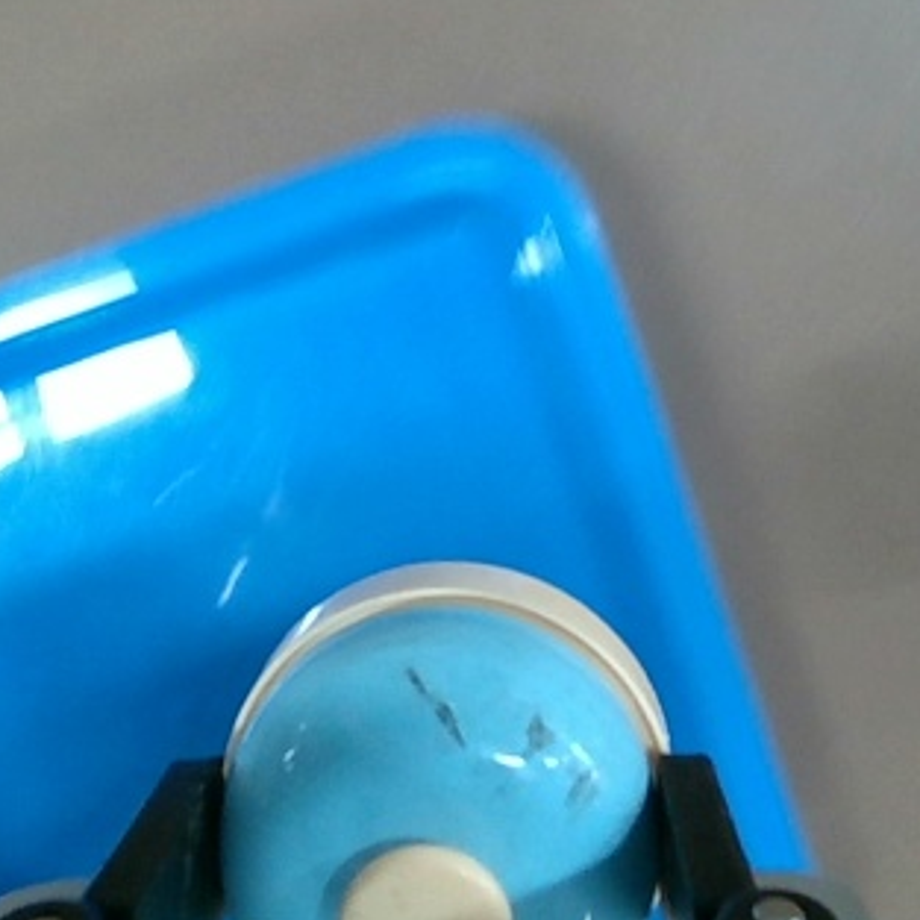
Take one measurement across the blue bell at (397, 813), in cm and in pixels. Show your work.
Physical size ~ 5.2 cm
Edges: (227, 803), (652, 830)
Size in the image = sqrt((652 - 227)**2 + (830 - 803)**2) = 426 px
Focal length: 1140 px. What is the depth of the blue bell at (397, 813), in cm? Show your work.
Distance from the camera = focal length * physical size / size in the image = 1140 * 5.2 / 426 = 13.9 cm
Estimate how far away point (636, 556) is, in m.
0.297
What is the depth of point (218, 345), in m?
0.326
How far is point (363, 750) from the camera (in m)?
0.133
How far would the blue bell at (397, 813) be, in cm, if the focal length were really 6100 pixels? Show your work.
Distance from the camera = focal length * physical size / size in the image = 6100 * 5.2 / 426 = 74.5 cm
